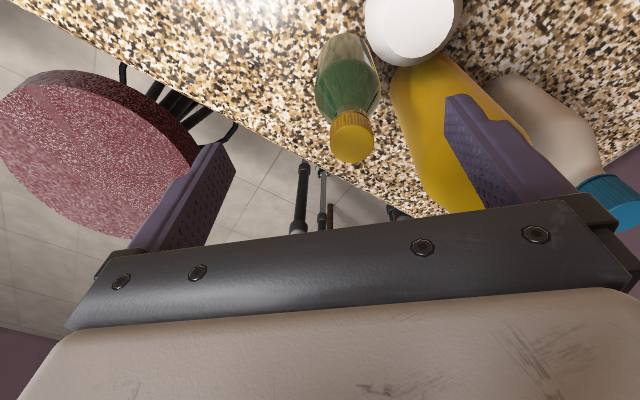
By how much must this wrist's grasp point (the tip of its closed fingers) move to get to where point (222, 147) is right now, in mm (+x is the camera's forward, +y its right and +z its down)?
(4, -56, 4)

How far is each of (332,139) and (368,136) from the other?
25mm

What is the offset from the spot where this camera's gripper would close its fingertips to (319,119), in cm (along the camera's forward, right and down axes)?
(26.3, -0.6, -8.2)

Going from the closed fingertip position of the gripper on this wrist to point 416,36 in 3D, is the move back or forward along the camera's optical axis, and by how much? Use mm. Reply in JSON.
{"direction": "forward", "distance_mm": 115}

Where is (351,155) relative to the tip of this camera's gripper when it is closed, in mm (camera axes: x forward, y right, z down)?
(66, 18, -1)

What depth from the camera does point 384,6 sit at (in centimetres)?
25.4

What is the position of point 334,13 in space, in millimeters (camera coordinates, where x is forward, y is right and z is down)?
(328, 16, -209)

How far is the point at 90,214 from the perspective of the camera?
2.537ft

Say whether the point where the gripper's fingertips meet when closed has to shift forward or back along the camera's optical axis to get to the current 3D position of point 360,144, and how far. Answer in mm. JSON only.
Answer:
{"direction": "forward", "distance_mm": 60}

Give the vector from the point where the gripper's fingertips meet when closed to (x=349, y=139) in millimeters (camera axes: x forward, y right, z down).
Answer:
(58, 16, -11)

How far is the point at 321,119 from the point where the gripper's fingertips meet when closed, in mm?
275

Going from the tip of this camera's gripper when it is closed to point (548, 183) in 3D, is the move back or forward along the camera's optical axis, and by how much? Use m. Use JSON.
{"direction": "back", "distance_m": 0.069}

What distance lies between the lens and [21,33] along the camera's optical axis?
48.22 inches

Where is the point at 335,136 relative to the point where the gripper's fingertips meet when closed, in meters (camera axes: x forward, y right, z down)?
(0.057, 0.006, -0.013)

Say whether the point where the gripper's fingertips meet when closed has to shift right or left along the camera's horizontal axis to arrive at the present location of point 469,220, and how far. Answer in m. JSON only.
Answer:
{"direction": "right", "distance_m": 0.026}

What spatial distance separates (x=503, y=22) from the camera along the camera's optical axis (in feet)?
1.075

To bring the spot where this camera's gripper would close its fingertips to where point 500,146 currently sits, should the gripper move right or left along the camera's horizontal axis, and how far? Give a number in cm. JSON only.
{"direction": "right", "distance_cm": 5.5}

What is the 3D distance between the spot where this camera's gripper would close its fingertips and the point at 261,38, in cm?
26.5

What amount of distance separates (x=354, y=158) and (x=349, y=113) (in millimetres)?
33

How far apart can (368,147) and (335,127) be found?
0.091 feet
